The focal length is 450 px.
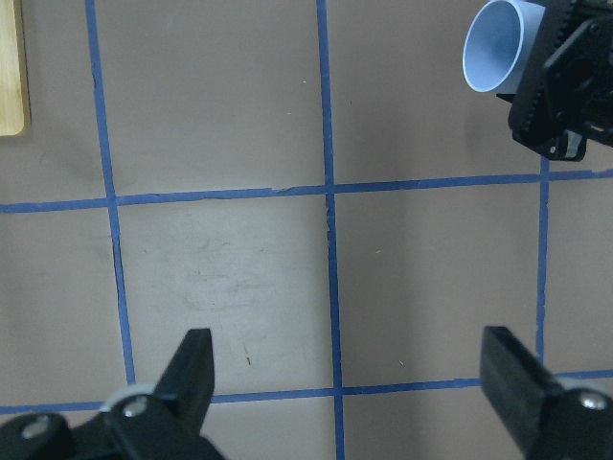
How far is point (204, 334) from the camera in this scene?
5.43 inches

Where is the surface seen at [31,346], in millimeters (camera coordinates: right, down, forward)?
(-323, 134, 509)

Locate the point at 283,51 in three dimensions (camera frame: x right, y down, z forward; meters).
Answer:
(-0.033, -0.187, 0.471)

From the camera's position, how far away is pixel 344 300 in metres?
0.51

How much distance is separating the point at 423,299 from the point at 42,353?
44.0cm

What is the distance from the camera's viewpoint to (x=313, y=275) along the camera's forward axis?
50.6cm

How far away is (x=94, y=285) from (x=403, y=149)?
375 millimetres

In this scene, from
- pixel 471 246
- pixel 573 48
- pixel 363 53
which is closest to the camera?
pixel 573 48

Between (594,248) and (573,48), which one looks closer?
(573,48)

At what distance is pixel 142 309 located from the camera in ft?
1.66

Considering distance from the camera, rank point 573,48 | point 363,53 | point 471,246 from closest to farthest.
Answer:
point 573,48, point 363,53, point 471,246

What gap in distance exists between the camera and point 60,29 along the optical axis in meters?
0.46

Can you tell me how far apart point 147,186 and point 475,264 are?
14.78 inches

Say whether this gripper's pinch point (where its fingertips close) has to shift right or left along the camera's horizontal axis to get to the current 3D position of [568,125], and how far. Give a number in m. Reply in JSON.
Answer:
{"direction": "right", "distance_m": 0.154}

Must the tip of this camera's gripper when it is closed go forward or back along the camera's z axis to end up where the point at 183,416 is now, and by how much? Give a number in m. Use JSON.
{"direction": "back", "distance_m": 0.047}

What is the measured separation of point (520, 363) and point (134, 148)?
1.497 feet

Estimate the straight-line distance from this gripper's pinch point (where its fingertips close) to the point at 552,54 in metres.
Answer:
0.25

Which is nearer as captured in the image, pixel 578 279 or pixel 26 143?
pixel 26 143

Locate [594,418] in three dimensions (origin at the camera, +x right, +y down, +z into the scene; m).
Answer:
(0.058, 0.039, 0.092)

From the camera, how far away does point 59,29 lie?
1.517ft

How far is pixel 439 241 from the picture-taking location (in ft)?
1.65

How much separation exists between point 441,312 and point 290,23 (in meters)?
0.36

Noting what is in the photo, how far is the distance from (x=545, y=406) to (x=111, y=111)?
48.7 cm

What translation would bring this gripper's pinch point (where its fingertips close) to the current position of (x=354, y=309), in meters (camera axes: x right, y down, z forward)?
(0.035, 0.053, 0.353)

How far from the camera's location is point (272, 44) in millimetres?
470

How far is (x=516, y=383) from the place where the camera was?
11.8cm

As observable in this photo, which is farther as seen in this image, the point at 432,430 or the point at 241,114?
the point at 432,430
